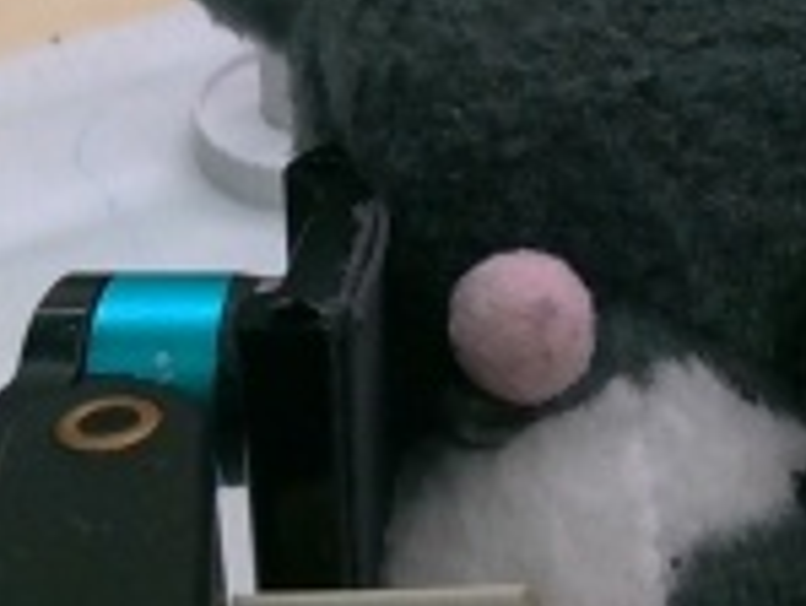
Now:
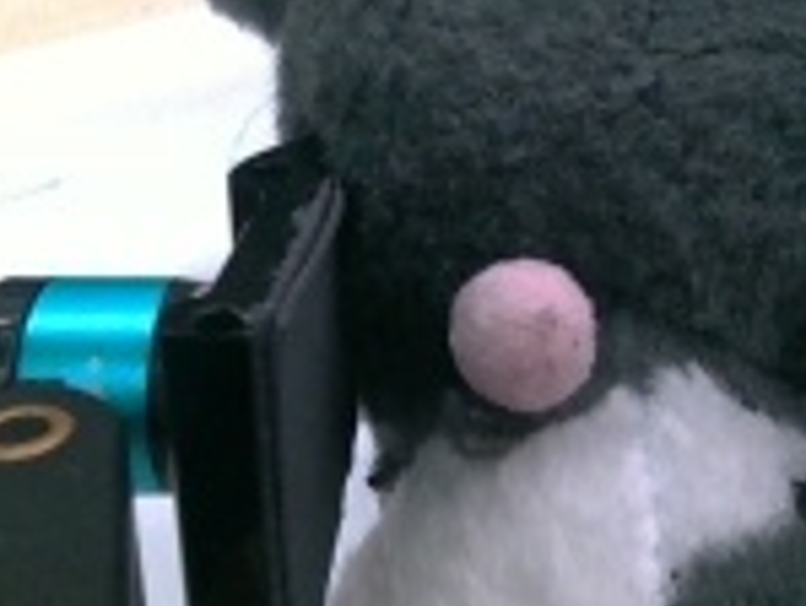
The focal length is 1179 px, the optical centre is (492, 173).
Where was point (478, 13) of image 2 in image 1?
moved
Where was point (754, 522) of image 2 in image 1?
moved
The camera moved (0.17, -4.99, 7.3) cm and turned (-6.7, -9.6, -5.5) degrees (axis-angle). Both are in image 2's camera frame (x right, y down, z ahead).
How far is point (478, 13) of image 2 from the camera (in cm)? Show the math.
Same point in image 1: it moved, so can't triangulate
Depth by eye ≈ 8.9 cm
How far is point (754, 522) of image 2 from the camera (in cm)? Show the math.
Same point in image 1: it moved, so can't triangulate
Depth by eye ≈ 8.4 cm
